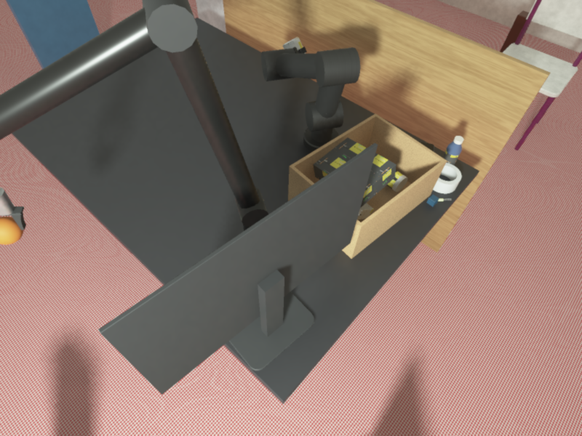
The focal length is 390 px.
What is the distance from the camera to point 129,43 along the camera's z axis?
2.001 feet

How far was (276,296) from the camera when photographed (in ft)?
2.928

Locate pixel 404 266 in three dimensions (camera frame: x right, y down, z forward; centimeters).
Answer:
(61.2, 26.2, 211.8)

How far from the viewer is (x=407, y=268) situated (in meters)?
2.111

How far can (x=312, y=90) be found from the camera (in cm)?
171.7

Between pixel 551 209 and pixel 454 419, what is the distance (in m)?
1.464

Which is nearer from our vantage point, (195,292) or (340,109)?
(195,292)

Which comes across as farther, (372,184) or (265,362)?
(372,184)

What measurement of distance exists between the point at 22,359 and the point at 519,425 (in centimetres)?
220.7

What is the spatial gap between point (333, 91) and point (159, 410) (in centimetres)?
146.4

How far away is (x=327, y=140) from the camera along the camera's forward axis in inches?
57.88

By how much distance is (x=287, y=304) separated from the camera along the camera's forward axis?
1103 mm

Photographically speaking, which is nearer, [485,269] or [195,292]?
[195,292]

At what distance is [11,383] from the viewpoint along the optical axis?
170.8cm

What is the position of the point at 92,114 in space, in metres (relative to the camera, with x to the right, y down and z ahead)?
(-0.800, -0.418, 1.578)

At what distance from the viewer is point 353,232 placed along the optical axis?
111.8 cm

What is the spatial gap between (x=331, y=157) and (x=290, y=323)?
21.11 inches
